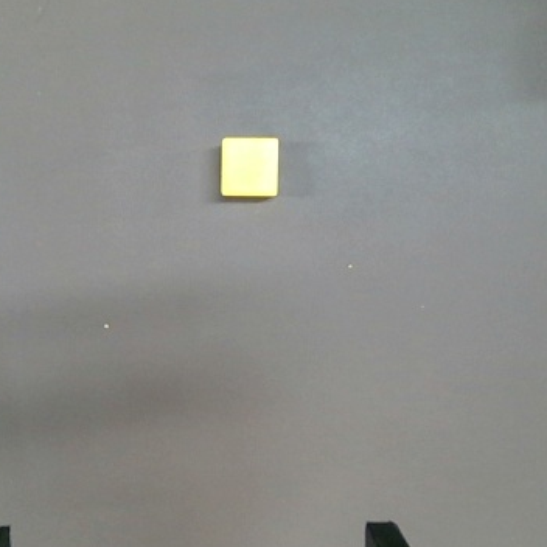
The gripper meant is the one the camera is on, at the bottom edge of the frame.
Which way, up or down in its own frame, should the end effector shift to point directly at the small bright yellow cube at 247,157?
It's up in the gripper's frame.

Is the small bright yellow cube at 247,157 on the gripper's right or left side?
Should be right.

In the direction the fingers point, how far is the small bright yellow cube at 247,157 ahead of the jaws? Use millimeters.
381 millimeters or so.

